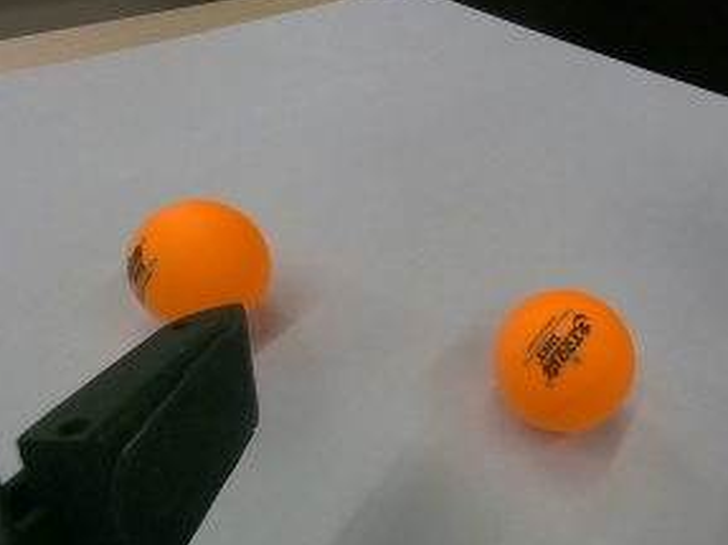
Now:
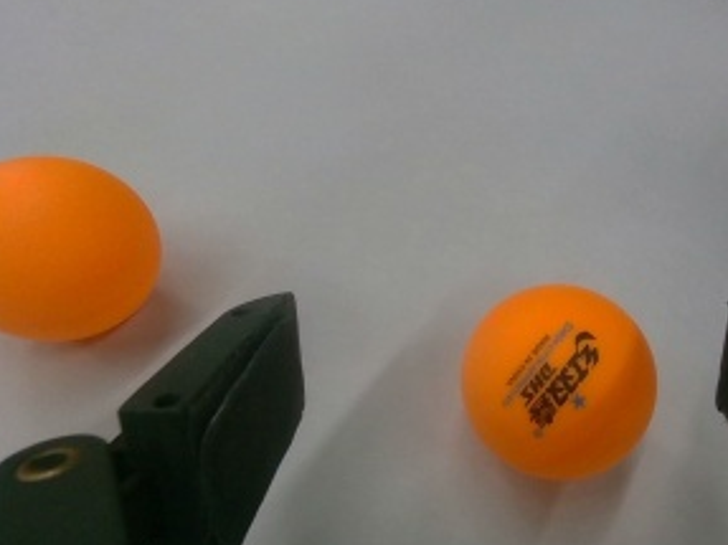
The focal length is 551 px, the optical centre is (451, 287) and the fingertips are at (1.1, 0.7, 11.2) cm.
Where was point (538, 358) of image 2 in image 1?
[548, 331]
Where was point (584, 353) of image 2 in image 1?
[580, 327]
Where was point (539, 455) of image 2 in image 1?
[550, 402]
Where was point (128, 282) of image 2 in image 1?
[248, 291]
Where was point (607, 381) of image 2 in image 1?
[597, 347]
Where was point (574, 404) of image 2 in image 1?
[574, 361]
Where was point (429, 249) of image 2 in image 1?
[466, 278]
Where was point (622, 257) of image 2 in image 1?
[616, 289]
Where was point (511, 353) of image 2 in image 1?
[529, 330]
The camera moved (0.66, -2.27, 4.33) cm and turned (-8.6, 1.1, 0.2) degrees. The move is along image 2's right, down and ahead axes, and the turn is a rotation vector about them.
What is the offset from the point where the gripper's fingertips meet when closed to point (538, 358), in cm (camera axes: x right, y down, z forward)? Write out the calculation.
Match in image 1: (548, 331)
Lens distortion: small
With the camera's turn undone = (548, 331) rotated by (8.6, -1.1, -0.2) degrees = (537, 248)
Shift in y = 248 − 358 = -110 px
Pixels from centre = 248 − 287 = -39 px
Depth = (focal length × move down − pixels from centre × move ahead) ÷ shift = (551 × (-2.27) − (-39) × 4.33) ÷ (-110) = (-1250.77 − (-168.87)) ÷ (-110) = -1081.9 ÷ (-110) = 9.8 cm
Right of the camera = (x − centre x) × depth ÷ focal length = (538 − 451) × 9.8 ÷ 551 = 1.5 cm
Down from the camera = (y − centre y) × depth ÷ focal length = (358 − 287) × 9.8 ÷ 551 = 1.3 cm
From the fingertips = (right, down, depth) − fingertips = (1.5, 1.3, 9.8) − (1.1, 0.7, 11.2) = (0.4, 0.6, -1.4) cm
Would closing now pinch that exact spot? yes
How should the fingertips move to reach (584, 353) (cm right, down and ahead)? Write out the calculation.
Match in image 1: (580, 327)
Lens distortion: small
With the camera's turn undone = (580, 327) rotated by (8.6, -1.1, -0.2) degrees = (569, 244)
Shift in y = 244 − 353 = -109 px
Pixels from centre = 244 − 287 = -43 px
Depth = (focal length × move down − pixels from centre × move ahead) ÷ shift = (551 × (-2.27) − (-43) × 4.33) ÷ (-109) = (-1250.77 − (-186.19)) ÷ (-109) = -1064.58 ÷ (-109) = 9.8 cm
Right of the camera = (x − centre x) × depth ÷ focal length = (584 − 451) × 9.8 ÷ 551 = 2.4 cm
Down from the camera = (y − centre y) × depth ÷ focal length = (353 − 287) × 9.8 ÷ 551 = 1.2 cm
From the fingertips = (right, down, depth) − fingertips = (2.4, 1.2, 9.8) − (1.1, 0.7, 11.2) = (1.3, 0.5, -1.4) cm
Would closing now pinch that exact spot? yes
